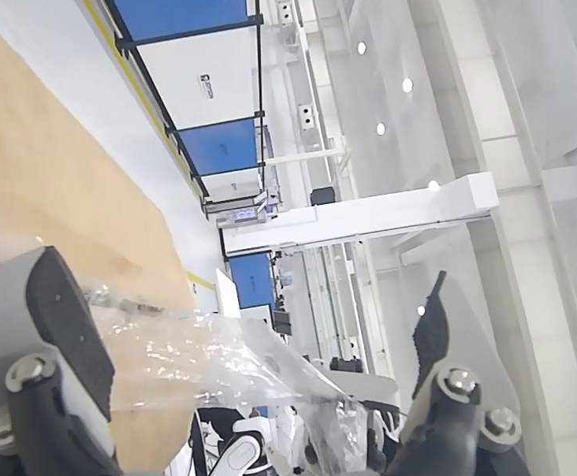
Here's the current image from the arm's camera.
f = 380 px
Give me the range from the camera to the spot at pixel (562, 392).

4.874m.

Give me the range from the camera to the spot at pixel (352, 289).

7.605m.

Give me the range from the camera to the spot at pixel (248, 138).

4.524m.

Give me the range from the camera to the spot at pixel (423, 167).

6.443m.

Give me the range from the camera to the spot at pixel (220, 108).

3.929m.

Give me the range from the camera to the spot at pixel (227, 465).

1.780m.

